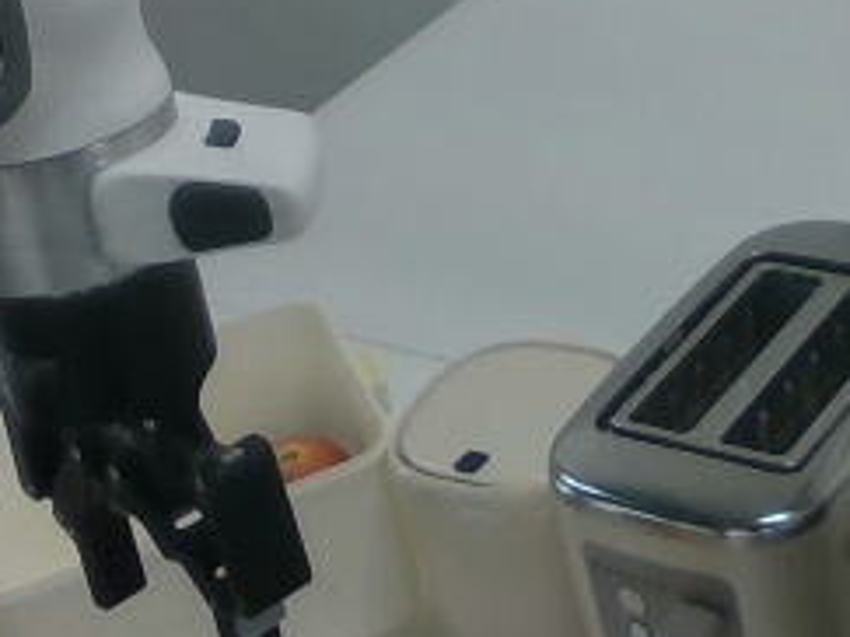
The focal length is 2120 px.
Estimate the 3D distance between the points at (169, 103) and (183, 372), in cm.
9.3
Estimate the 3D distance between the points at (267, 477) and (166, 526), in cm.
4.6
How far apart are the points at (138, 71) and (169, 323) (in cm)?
8.8
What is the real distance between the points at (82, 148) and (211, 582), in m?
0.165
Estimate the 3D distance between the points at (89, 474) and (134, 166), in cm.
15.0
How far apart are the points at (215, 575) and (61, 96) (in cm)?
18.1
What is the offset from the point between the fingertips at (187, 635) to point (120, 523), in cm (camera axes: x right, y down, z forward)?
-2.9, -4.1, 2.0
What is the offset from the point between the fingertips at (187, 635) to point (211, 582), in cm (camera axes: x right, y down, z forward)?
1.7, -2.7, -6.6
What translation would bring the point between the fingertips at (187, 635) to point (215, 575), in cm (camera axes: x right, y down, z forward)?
1.8, -3.0, -6.5
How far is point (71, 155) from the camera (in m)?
0.666
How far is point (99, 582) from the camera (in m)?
0.825
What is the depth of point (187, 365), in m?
0.726
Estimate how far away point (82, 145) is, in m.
0.666
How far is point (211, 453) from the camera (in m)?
0.720
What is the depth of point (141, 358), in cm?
71.1
